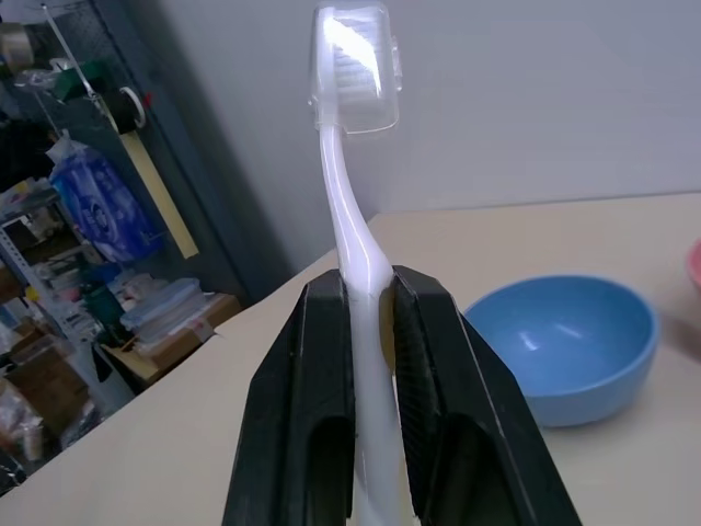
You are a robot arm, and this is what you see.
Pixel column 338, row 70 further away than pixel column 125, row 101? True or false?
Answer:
False.
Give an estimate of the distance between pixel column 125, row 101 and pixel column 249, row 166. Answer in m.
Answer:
About 0.300 metres.
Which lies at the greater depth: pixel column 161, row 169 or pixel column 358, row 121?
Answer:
Pixel column 161, row 169.
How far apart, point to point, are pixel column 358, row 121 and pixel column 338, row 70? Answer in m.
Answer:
About 0.019 metres.
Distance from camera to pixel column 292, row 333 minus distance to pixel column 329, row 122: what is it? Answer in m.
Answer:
About -0.066 metres.
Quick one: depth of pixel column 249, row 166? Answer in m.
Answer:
About 1.043 metres.
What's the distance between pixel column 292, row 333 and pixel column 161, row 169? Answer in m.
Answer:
About 1.065 metres.
